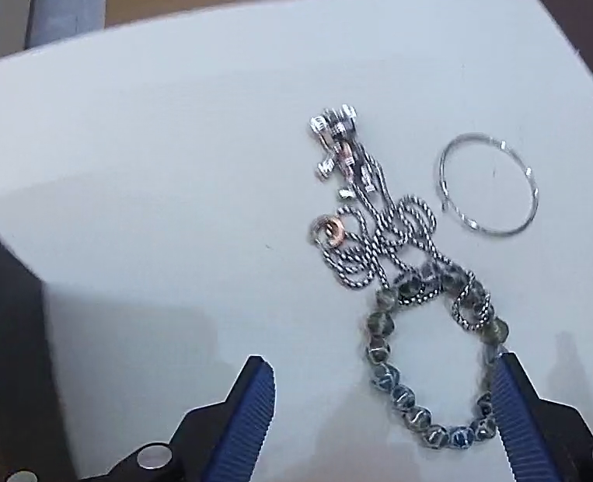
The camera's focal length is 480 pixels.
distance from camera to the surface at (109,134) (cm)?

19.1 cm

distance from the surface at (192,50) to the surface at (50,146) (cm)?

7.9 cm

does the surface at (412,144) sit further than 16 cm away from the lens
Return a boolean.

true

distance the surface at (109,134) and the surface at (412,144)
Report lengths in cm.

13.3 cm

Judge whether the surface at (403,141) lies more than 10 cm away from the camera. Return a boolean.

true

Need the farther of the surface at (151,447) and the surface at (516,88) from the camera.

the surface at (516,88)

